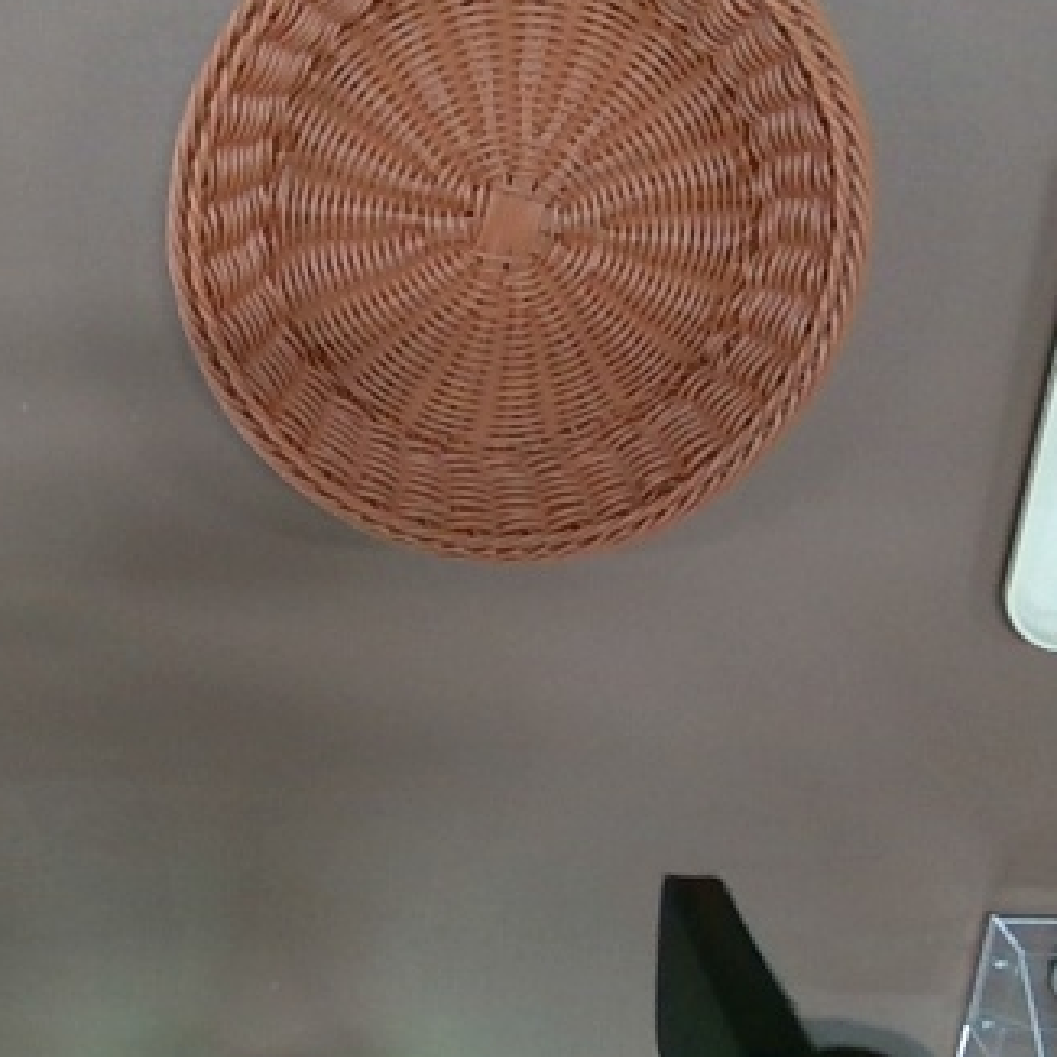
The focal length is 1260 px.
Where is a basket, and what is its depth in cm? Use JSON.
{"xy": [520, 183], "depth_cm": 56.2}
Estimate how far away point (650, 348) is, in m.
0.585
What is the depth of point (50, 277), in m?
0.587
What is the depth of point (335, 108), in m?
0.550
